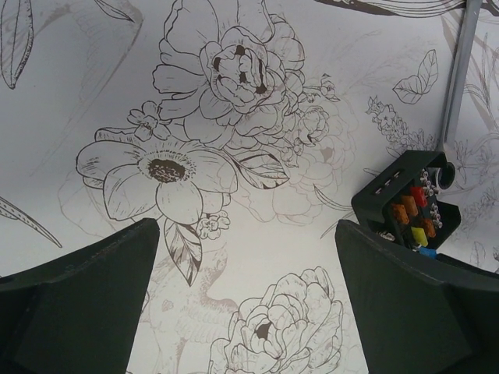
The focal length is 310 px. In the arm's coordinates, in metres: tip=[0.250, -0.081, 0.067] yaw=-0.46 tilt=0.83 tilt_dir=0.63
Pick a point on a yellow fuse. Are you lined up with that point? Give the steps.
Yellow fuse: at (418, 233)
Where the gripper would land if it went straight down: (197, 200)
Offset right in the image ≈ 0.193 m
Offset up in the image ≈ -0.043 m
Image right, in the arm's axes = (cos(yaw), sin(yaw)) = (cos(-0.46), sin(-0.46)) = (0.896, -0.444)
Image up, in the arm's axes = (-sin(yaw), cos(yaw)) = (0.444, 0.896)
Move = offset right · image right + offset up · image up = 0.193 · (0.896, -0.444) + (-0.043) · (0.444, 0.896) = (0.154, -0.124) m
New position = tip + move = (0.250, -0.081) + (0.154, -0.124) = (0.404, -0.205) m
Distance to move = √(0.154² + (-0.124)²) = 0.198 m
Lined up (within 0.02 m)? 0.198 ≥ 0.02, so no
